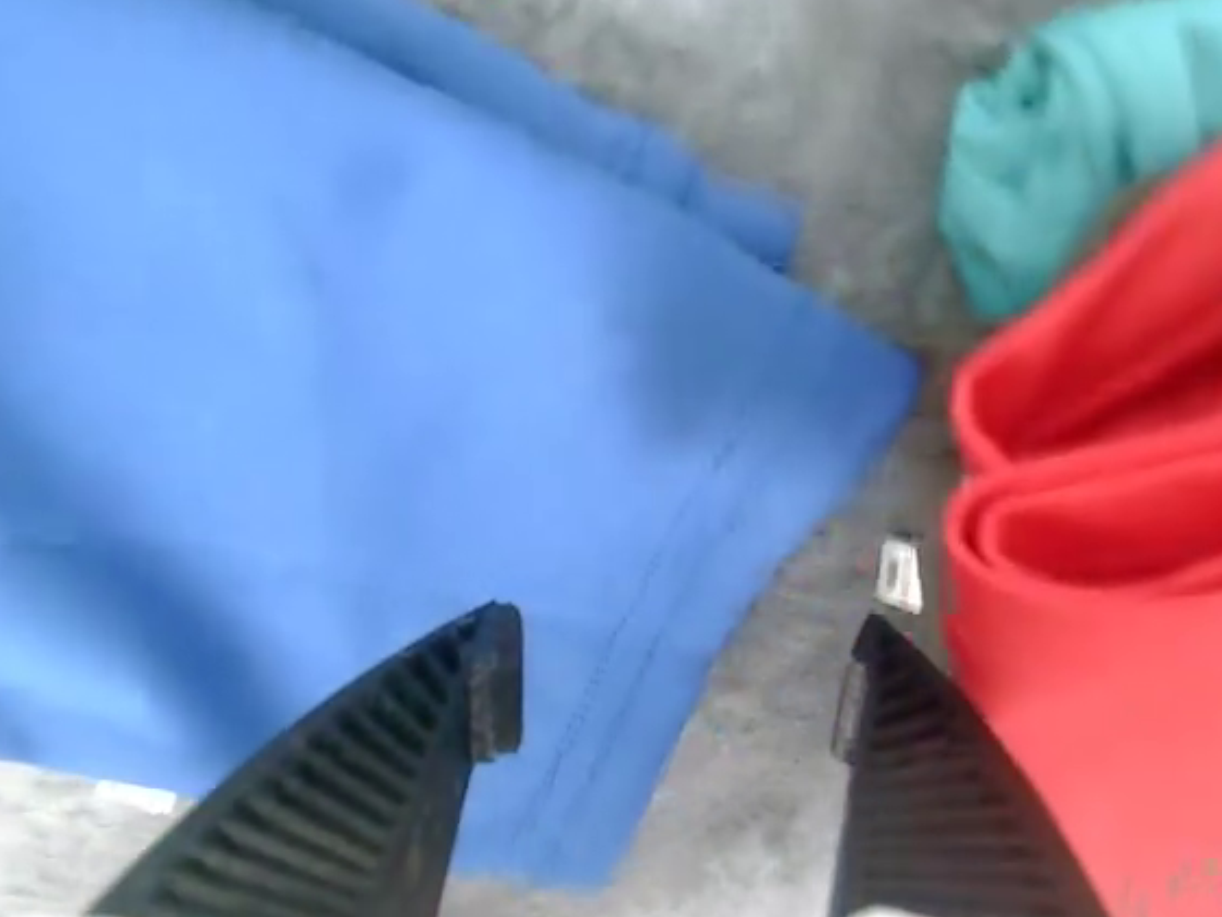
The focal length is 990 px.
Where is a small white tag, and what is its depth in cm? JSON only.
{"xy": [902, 576], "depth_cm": 18.9}
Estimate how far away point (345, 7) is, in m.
0.145
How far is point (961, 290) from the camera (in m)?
0.162
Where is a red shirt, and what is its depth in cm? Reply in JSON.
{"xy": [1109, 608], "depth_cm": 8.9}
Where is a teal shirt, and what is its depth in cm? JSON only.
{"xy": [1088, 129], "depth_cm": 12.6}
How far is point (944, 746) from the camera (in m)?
0.101
